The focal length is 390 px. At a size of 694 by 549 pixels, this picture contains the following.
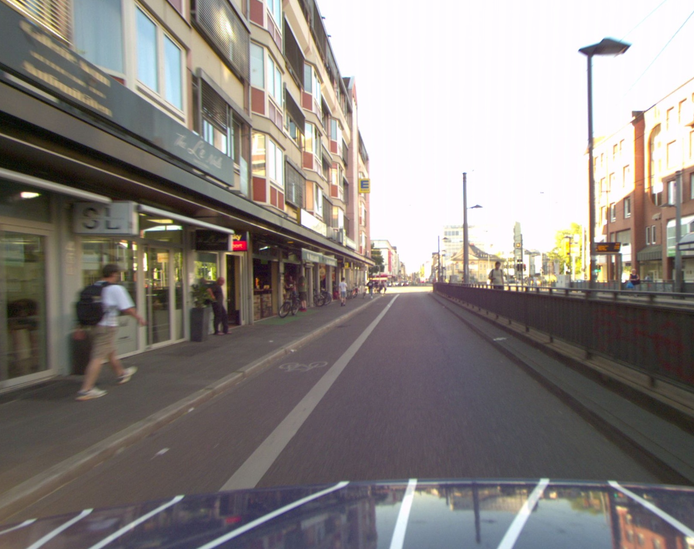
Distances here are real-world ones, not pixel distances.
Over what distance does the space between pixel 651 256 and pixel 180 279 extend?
3909 cm

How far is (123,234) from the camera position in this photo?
21.9 feet

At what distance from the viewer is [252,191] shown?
13.8 m

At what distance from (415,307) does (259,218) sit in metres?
12.3

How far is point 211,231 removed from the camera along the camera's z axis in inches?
382

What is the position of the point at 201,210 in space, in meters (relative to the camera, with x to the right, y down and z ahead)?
(-2.95, -1.32, 8.88)

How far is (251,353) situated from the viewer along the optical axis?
9265 mm

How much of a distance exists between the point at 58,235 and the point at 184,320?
144 inches

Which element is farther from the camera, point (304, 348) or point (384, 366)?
point (304, 348)

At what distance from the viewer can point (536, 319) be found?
679 cm

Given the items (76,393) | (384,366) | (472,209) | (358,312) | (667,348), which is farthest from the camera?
(358,312)

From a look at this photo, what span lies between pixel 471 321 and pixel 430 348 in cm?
379

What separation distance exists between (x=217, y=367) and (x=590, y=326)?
6.57 m

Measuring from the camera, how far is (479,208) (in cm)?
1787

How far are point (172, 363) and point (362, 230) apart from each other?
109 ft

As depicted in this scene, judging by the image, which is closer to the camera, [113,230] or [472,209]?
[113,230]

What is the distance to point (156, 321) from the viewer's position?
962cm

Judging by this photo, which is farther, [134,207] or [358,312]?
[358,312]

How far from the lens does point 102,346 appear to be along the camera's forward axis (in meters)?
5.67

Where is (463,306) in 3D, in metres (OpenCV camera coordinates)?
(5.29, 1.45, 16.82)

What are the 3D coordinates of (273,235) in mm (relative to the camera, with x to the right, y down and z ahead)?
(-2226, -1207, 13065)

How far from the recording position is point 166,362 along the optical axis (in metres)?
8.46

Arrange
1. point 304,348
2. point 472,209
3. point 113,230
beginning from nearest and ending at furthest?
point 113,230 < point 304,348 < point 472,209
